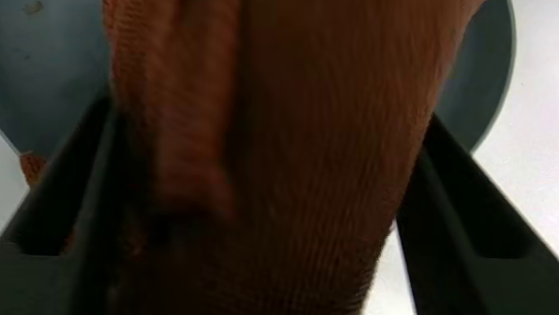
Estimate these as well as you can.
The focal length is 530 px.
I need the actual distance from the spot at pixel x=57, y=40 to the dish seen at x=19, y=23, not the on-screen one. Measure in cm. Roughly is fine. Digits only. 1
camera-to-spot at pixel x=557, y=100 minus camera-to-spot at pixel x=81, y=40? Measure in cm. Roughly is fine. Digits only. 5
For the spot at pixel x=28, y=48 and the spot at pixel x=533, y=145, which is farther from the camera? spot at pixel x=533, y=145
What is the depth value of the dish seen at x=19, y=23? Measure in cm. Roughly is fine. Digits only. 14
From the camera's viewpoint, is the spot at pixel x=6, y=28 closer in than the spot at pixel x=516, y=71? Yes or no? yes
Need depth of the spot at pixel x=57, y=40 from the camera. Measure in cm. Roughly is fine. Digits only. 15
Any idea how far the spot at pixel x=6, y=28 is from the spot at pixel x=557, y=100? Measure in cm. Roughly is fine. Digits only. 18
